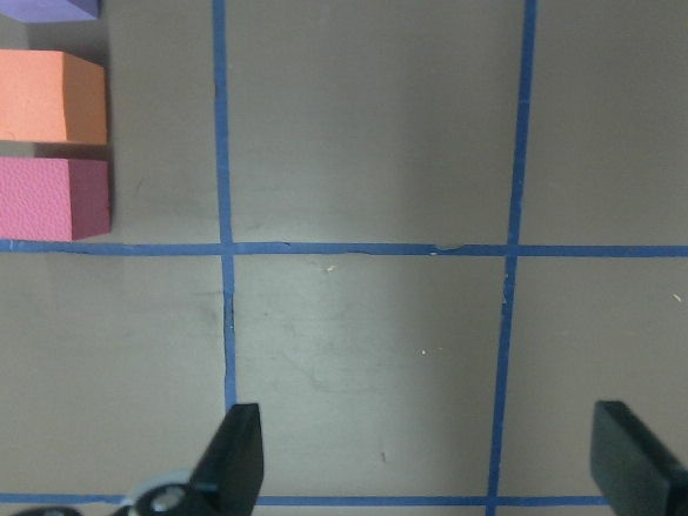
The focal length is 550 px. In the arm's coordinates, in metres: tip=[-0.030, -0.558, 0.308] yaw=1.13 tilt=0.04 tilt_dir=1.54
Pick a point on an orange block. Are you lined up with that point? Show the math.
Orange block: pixel (51, 88)
Going straight down, the gripper lands at: (393, 257)
Error right in the image ≈ -0.237 m
Error up in the image ≈ 0.132 m
Image right, in the arm's axes = (cos(yaw), sin(yaw)) = (cos(1.13), sin(1.13)) = (0.427, 0.904)
Image up, in the arm's axes = (-sin(yaw), cos(yaw)) = (-0.904, 0.427)
Move = error right * image right + error up * image up = -0.237 * (0.427, 0.904) + 0.132 * (-0.904, 0.427) = (-0.221, -0.158) m
Goal = tip + move = (-0.030, -0.558) + (-0.221, -0.158) = (-0.251, -0.716) m
Length of the move = sqrt((-0.221)^2 + (-0.158)^2) = 0.272 m
Lined up (within 0.02 m)? 0.272 >= 0.02, so no
